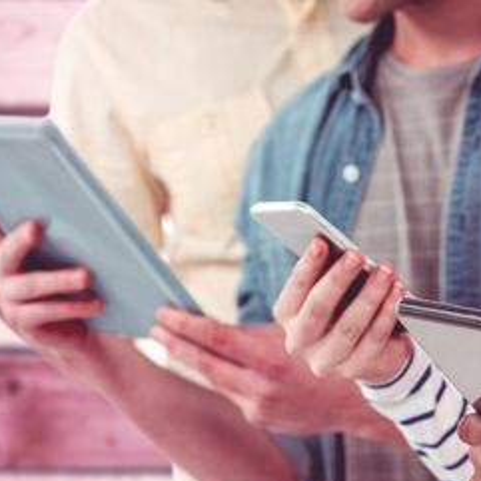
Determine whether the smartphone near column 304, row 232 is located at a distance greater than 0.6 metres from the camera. yes
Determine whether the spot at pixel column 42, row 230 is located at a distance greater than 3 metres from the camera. no
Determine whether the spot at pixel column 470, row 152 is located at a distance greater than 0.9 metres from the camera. yes
